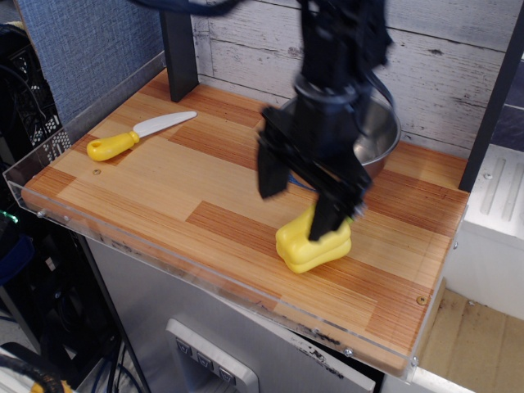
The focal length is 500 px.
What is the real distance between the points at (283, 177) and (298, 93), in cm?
10.0
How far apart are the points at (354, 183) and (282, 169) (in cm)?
8.4
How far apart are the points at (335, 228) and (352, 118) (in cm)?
8.4
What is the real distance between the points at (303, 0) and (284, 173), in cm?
14.1
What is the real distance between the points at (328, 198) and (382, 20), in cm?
11.2
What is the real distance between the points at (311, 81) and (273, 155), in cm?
7.5
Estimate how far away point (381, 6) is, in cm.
26.7
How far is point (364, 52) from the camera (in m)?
0.280
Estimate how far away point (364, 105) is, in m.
0.326
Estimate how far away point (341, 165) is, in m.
0.321
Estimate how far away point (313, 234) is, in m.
0.351
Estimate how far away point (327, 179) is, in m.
0.338
